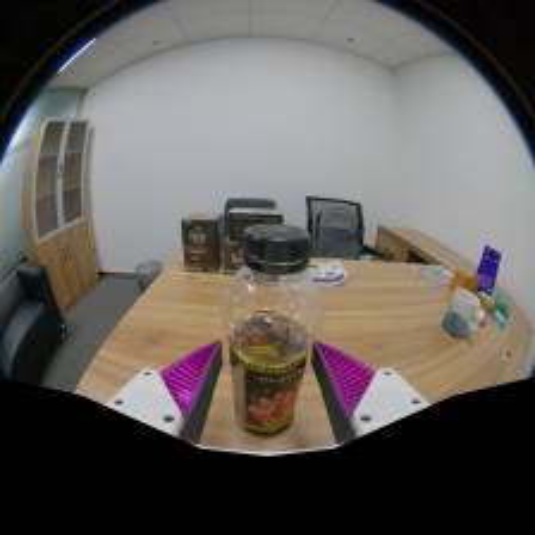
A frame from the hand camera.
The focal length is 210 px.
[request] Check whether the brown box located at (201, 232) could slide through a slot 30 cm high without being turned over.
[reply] yes
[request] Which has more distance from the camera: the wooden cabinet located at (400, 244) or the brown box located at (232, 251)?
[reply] the wooden cabinet
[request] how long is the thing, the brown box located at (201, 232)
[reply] about 15.5 cm
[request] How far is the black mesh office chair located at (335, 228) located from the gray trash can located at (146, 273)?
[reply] about 158.3 cm
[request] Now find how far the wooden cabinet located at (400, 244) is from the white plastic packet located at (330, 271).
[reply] about 87.0 cm
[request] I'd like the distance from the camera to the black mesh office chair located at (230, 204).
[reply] about 145.7 cm
